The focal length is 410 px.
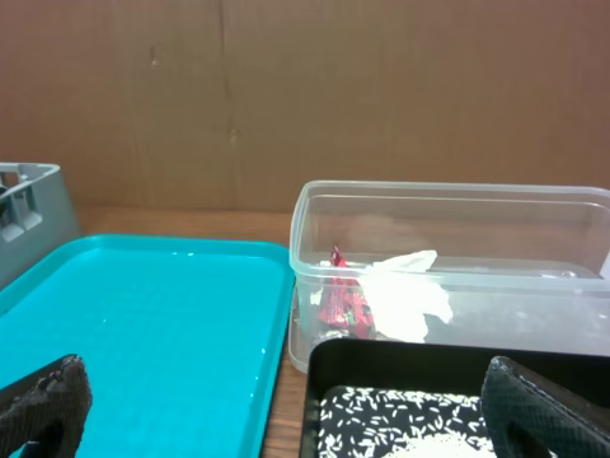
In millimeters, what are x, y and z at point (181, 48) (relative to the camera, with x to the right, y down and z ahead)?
(-166, -240, 540)

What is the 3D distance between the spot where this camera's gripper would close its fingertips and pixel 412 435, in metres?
0.23

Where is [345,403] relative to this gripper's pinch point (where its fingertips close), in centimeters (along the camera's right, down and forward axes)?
(3.5, 9.7, 21.6)

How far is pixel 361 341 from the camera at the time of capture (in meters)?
0.31

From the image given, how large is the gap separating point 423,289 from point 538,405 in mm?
219

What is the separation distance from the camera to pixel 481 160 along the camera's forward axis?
0.57 meters

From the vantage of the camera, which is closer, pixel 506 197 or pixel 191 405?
pixel 191 405

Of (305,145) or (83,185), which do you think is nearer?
(305,145)

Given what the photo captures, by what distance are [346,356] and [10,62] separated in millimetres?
619

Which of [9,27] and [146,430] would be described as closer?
[146,430]

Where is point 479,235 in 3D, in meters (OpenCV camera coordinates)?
(0.194, 0.008, 0.469)

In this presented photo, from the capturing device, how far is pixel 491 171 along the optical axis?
1.894 feet

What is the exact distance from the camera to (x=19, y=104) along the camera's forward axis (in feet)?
1.95

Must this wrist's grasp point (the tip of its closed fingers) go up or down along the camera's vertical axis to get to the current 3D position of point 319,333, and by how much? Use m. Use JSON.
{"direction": "down", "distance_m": 0.047}

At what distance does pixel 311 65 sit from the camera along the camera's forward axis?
537mm

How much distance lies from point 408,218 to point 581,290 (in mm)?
195

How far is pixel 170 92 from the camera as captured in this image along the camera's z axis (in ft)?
1.86

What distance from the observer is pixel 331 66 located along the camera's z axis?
0.54 m

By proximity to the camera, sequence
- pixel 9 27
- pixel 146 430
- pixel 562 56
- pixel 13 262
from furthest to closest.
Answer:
pixel 9 27
pixel 562 56
pixel 13 262
pixel 146 430

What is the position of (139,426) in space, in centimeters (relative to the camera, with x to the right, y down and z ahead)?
(-11.9, 14.1, 28.8)

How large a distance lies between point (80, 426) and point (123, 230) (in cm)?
53.2

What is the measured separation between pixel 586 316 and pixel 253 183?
43.8 centimetres

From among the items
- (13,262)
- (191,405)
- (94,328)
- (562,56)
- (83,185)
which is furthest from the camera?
(83,185)

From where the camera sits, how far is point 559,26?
0.49 m

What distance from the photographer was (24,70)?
1.871ft

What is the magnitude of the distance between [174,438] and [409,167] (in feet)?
1.48

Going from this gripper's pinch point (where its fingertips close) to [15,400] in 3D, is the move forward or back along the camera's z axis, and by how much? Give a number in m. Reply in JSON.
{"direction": "back", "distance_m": 0.026}
